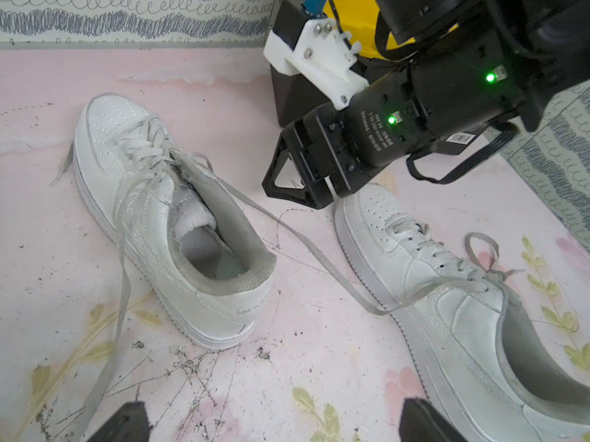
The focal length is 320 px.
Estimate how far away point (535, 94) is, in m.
0.17
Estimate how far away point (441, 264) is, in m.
0.31
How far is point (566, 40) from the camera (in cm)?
14.4
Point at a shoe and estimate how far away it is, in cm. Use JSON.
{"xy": [493, 380], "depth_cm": 26.3}
